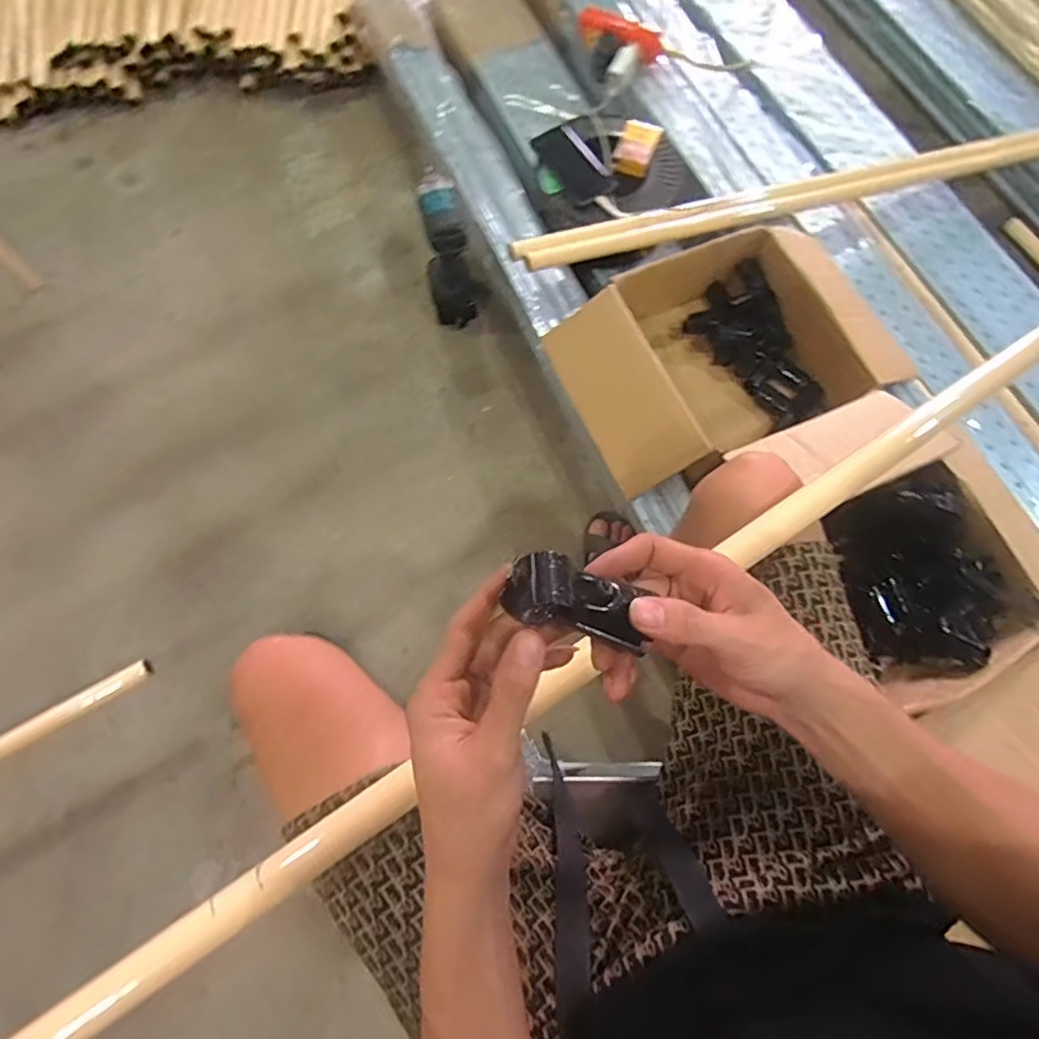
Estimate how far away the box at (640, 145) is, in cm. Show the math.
Edges: (646, 122), (624, 175)
Physical size ≈ 9.4 cm
Size in pixels = √((646 - 624)² + (175 - 122)²) = 57 px
Focal length ≈ 600 px
Distance from the camera = focal length · physical size / size in pixels = 600 · 9.4 / 57 = 98.9 cm
